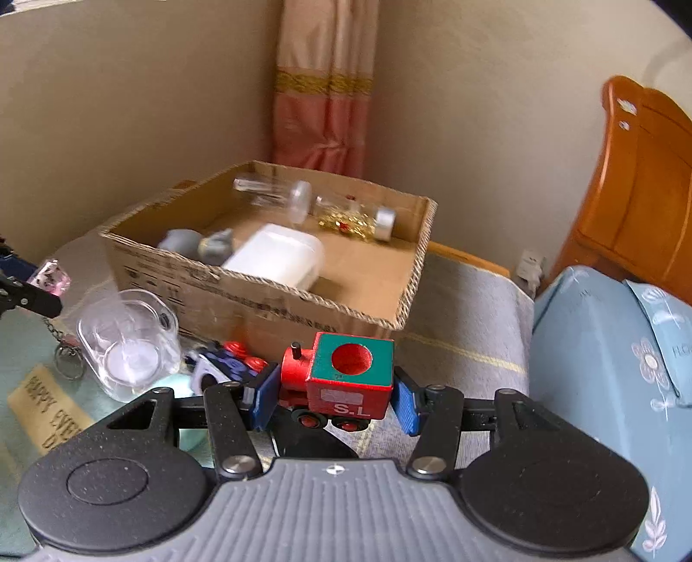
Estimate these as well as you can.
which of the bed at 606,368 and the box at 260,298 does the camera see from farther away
the bed
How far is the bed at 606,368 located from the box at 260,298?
61.5 cm
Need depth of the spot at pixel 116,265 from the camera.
22.9 cm
